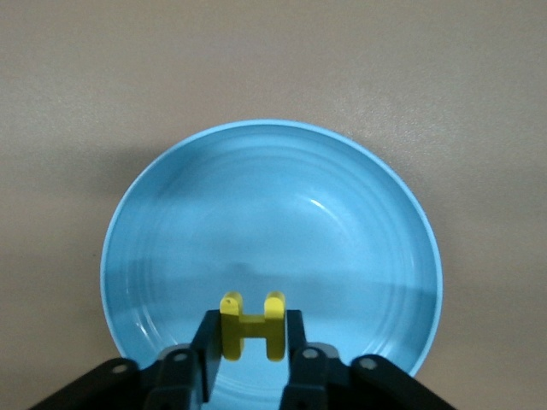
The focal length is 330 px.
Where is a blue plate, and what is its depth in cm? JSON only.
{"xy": [259, 207], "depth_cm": 20.2}
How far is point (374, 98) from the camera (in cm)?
19.5
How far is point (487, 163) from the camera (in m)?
0.196
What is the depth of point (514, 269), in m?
0.204
